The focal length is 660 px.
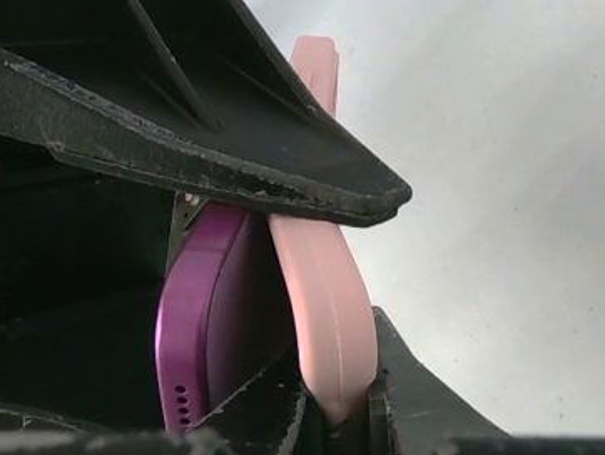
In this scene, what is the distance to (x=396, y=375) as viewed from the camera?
9.7 centimetres

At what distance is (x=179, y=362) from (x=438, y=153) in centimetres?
26.1

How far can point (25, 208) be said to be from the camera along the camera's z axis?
0.167m

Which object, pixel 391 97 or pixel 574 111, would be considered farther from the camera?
pixel 391 97

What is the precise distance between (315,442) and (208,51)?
0.102 m

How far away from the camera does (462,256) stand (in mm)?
306

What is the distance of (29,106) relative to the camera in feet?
0.374

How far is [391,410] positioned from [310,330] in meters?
0.018

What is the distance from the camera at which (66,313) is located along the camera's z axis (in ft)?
0.619

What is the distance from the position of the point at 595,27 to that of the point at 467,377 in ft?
0.535

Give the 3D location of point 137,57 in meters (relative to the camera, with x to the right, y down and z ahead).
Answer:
(-0.033, -0.034, 0.135)

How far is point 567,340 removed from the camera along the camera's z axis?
24.9cm

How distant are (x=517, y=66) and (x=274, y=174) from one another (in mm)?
234

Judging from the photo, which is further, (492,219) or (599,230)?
(492,219)

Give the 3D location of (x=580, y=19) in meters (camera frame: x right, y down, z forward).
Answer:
(0.124, -0.093, 0.284)

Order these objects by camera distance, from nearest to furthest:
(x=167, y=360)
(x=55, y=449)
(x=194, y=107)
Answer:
(x=55, y=449) → (x=167, y=360) → (x=194, y=107)

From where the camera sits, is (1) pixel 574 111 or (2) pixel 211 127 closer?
(2) pixel 211 127

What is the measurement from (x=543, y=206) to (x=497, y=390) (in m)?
0.081

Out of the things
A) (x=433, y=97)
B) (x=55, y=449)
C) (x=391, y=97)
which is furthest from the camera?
(x=391, y=97)

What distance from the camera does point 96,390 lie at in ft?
0.548

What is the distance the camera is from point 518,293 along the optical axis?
27.4cm

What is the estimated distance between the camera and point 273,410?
0.085 m

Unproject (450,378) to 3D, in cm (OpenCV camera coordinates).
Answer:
(6.8, 6.9, 29.2)
